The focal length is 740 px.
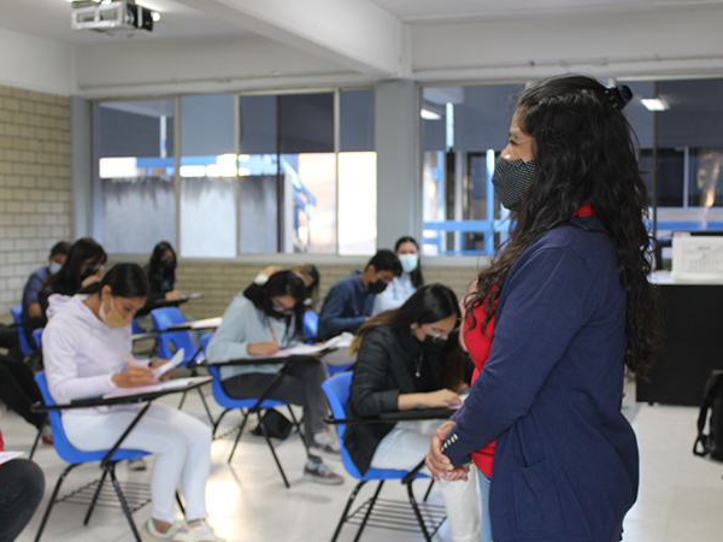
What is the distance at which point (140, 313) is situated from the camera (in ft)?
22.6

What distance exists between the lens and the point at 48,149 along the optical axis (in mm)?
8654

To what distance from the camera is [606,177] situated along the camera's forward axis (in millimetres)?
1247

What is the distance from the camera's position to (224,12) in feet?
16.8

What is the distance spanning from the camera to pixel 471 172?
27.2ft

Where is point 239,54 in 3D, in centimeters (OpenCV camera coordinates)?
(-139, -245, 845)

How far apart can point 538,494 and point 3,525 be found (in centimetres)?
186

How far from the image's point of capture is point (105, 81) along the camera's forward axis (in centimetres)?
889

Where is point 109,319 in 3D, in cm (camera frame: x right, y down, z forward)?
(-110, 21, 327)

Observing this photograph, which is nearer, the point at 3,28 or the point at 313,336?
the point at 313,336

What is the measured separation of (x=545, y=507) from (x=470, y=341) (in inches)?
12.6

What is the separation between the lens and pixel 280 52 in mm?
8321

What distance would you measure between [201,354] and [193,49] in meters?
4.61

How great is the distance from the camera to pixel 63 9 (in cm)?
733

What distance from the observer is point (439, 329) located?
3028 mm

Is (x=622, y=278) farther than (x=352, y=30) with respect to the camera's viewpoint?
No

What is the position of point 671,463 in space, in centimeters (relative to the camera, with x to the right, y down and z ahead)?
(179, 111, 425)

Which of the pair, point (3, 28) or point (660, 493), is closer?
point (660, 493)

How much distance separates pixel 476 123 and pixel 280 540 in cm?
594

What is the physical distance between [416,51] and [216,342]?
4.92 metres

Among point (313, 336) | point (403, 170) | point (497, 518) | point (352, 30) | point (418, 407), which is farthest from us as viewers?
point (403, 170)

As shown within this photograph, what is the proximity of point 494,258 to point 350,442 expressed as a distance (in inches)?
65.8

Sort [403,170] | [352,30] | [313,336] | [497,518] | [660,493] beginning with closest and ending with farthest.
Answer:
[497,518]
[660,493]
[313,336]
[352,30]
[403,170]
